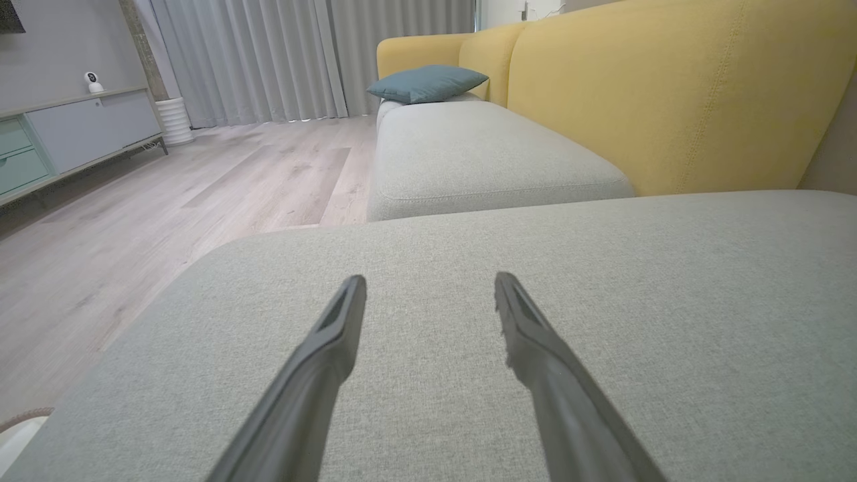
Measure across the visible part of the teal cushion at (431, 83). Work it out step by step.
Actual span ≈ 66.2 cm
Edge pixels: (367, 90), (488, 77)
Span in the image = √((488 - 367)² + (90 - 77)²) = 122 px
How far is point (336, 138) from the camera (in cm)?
263.0
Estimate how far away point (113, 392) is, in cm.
24.9
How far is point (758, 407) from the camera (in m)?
0.199
